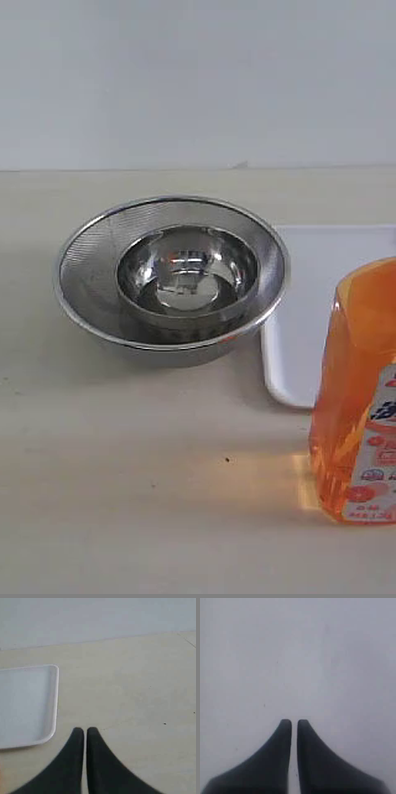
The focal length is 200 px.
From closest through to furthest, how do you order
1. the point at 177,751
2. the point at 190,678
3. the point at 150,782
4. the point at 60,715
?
the point at 150,782 < the point at 177,751 < the point at 60,715 < the point at 190,678

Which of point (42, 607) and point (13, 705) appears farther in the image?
point (42, 607)

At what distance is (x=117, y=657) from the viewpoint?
22.40 inches

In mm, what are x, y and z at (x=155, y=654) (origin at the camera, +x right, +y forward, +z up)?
(161, 576, 119)

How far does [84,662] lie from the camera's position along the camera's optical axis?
1.824 ft

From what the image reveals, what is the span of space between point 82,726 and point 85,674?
7.20 inches

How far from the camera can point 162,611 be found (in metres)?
0.634

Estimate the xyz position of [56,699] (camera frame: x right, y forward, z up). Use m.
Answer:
(-0.086, 0.415, -0.007)

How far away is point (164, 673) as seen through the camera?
1.611 feet

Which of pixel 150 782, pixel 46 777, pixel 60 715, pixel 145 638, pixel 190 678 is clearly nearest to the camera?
pixel 46 777

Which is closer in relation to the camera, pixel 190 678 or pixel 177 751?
pixel 177 751

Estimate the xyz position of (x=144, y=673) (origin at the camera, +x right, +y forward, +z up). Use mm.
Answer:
(114, 497, 56)

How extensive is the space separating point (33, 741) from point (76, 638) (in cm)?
41.3

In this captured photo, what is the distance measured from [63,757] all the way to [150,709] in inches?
12.93

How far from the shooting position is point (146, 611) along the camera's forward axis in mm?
627

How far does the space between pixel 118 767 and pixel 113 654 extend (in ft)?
1.752

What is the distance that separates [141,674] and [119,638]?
0.774 feet

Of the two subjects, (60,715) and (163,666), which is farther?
(163,666)

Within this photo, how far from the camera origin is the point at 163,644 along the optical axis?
629mm

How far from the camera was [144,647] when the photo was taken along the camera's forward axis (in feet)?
2.016

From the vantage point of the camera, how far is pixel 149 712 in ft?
1.258

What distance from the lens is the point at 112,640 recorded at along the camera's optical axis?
66.8cm

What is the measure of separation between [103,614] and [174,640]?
0.779 feet
